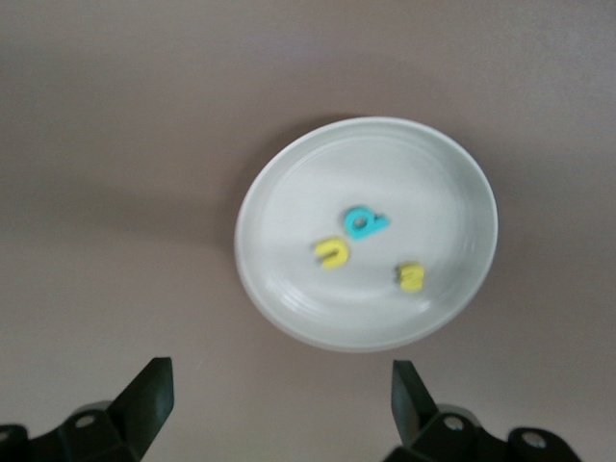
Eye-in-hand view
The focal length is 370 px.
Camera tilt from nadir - 25 degrees
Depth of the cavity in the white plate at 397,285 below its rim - 0.021 metres
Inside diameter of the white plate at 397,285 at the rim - 0.191 metres
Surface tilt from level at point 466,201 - 34 degrees
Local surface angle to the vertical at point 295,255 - 85 degrees
